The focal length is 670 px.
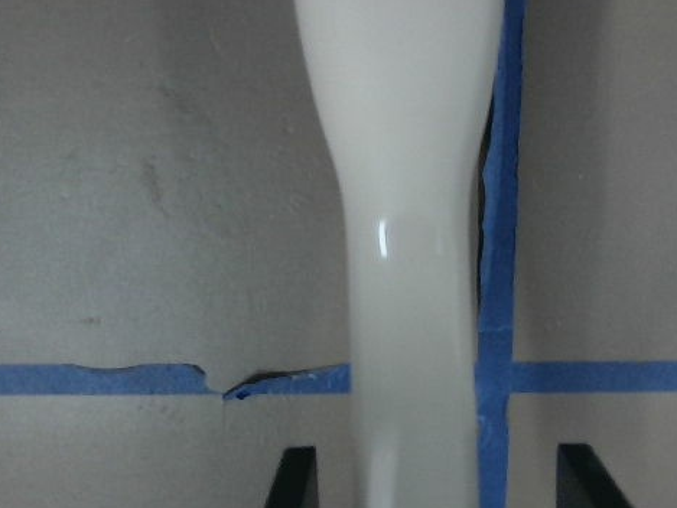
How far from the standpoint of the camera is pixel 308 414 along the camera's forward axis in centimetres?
20.1

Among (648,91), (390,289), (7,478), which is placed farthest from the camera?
(7,478)

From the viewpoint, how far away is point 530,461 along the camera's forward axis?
0.20 m

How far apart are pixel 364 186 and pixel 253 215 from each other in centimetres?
6.8

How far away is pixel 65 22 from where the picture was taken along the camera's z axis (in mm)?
172

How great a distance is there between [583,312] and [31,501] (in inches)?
7.07

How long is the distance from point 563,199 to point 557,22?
4.5cm

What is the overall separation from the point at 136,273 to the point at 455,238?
10.4cm

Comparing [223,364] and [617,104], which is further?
[223,364]

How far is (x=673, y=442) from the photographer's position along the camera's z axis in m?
0.19

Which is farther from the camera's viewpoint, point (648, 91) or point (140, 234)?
point (140, 234)

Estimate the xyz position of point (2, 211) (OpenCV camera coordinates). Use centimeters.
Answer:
(-9.2, -1.2, 19.0)

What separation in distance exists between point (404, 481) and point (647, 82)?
0.377 ft

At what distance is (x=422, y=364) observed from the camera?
0.404ft

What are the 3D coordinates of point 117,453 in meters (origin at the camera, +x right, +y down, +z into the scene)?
(-0.067, 0.061, 0.211)

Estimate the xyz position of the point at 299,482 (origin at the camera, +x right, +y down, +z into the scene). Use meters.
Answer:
(-0.008, 0.047, 0.139)

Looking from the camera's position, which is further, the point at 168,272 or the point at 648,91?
the point at 168,272

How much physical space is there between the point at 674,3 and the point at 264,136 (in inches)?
4.24

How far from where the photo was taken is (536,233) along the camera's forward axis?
178mm

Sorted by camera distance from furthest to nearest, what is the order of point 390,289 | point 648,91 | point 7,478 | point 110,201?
point 7,478 > point 110,201 > point 648,91 > point 390,289

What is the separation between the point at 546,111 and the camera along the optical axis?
0.17 metres

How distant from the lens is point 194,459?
209mm

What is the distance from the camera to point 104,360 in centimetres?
20.1
